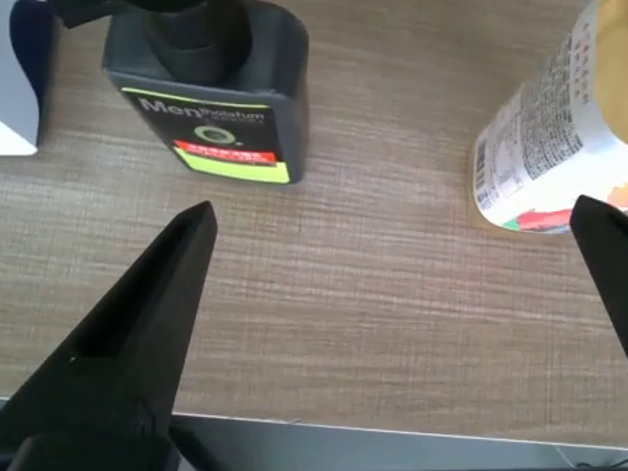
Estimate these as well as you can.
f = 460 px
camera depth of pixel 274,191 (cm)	24
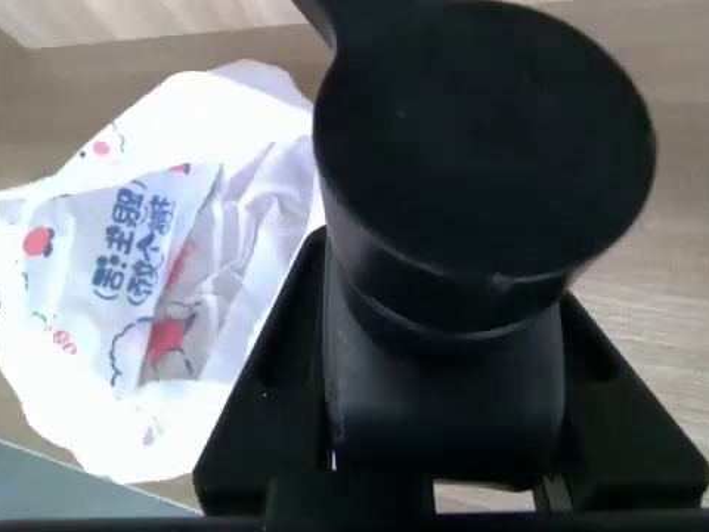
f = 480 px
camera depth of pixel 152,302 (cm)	44
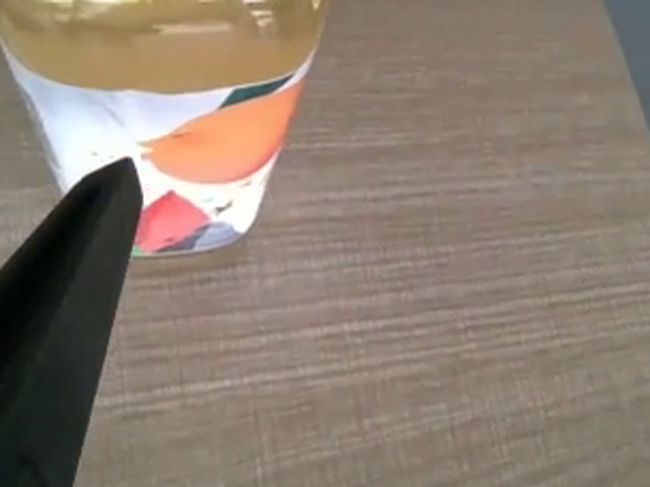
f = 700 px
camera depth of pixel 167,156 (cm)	15
